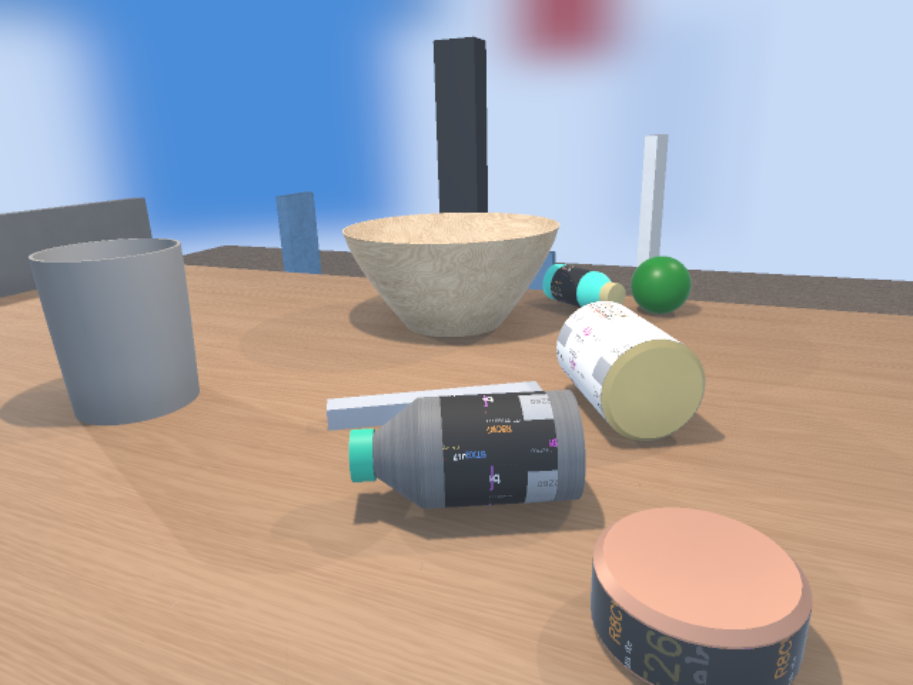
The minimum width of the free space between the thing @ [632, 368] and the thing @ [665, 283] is 189 mm.
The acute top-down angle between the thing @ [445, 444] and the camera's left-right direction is 3°.
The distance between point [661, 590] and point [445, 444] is 130 mm.
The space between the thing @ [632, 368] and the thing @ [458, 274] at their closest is 114 mm.
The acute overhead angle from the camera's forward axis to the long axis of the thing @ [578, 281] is 33°.
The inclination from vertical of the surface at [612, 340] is 55°.
